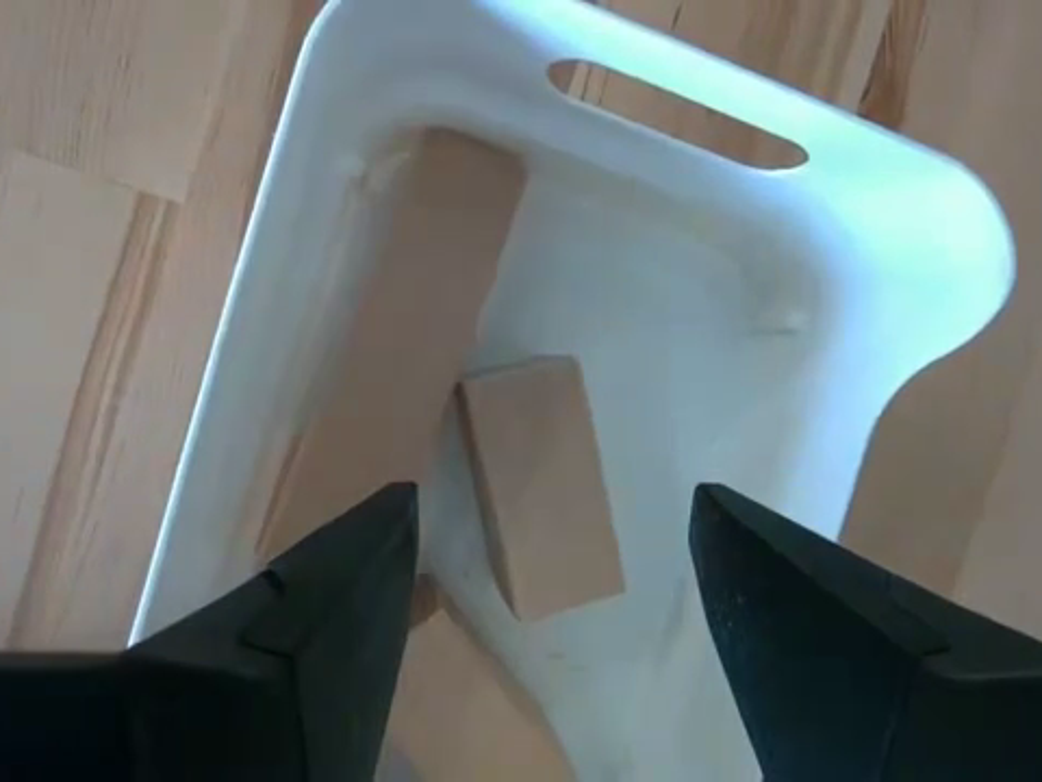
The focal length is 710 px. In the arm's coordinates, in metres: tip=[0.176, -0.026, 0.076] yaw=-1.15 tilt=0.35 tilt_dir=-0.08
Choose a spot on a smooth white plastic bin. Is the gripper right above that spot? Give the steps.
Smooth white plastic bin: at (750, 294)
Spot straight below the gripper: (498, 463)
Error right in the image ~ 0.082 m
Error up in the image ~ 0.046 m
Image right, in the arm's axes = (cos(yaw), sin(yaw)) = (cos(-1.15), sin(-1.15)) = (0.408, -0.913)
Image up, in the arm's axes = (-sin(yaw), cos(yaw)) = (0.913, 0.408)
Move = error right * image right + error up * image up = 0.082 * (0.408, -0.913) + 0.046 * (0.913, 0.408) = (0.075, -0.056) m
Target = tip + move = (0.176, -0.026) + (0.075, -0.056) = (0.251, -0.082) m
Distance to move = sqrt(0.075**2 + (-0.056)**2) = 0.094 m
Lined up (within 0.02 m)? 0.094 >= 0.02, so no
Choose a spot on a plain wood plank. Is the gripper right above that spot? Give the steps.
Plain wood plank: at (524, 402)
Spot straight below the gripper: (498, 463)
Error right in the image ~ 0.006 m
Error up in the image ~ 0.015 m
Image right, in the arm's axes = (cos(yaw), sin(yaw)) = (cos(-1.15), sin(-1.15)) = (0.408, -0.913)
Image up, in the arm's axes = (-sin(yaw), cos(yaw)) = (0.913, 0.408)
Move = error right * image right + error up * image up = 0.006 * (0.408, -0.913) + 0.015 * (0.913, 0.408) = (0.016, 0.001) m
Target = tip + move = (0.176, -0.026) + (0.016, 0.001) = (0.192, -0.025) m
Distance to move = sqrt(0.016**2 + 0.001**2) = 0.016 m
Lined up (within 0.02 m)? 0.016 < 0.02, so yes
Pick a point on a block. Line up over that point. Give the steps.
Block: at (469, 730)
Spot straight below the gripper: (498, 463)
Error right in the image ~ -0.008 m
Error up in the image ~ -0.067 m
Image right, in the arm's axes = (cos(yaw), sin(yaw)) = (cos(-1.15), sin(-1.15)) = (0.408, -0.913)
Image up, in the arm's axes = (-sin(yaw), cos(yaw)) = (0.913, 0.408)
Move = error right * image right + error up * image up = -0.008 * (0.408, -0.913) + (-0.067) * (0.913, 0.408) = (-0.064, -0.020) m
Target = tip + move = (0.176, -0.026) + (-0.064, -0.020) = (0.112, -0.046) m
Distance to move = sqrt((-0.064)**2 + (-0.020)**2) = 0.067 m
Already lined up (within 0.02 m)? 0.067 >= 0.02, so no
